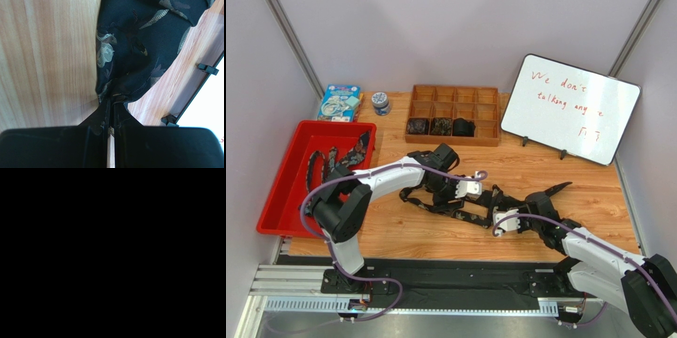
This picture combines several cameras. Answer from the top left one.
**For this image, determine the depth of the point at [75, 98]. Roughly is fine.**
0.13 meters

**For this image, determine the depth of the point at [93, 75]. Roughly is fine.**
0.13 meters

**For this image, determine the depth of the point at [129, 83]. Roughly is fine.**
0.13 meters

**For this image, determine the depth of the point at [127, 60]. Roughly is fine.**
0.13 meters

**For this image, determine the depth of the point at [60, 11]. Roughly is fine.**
0.09 meters

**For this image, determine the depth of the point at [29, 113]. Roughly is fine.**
0.11 meters

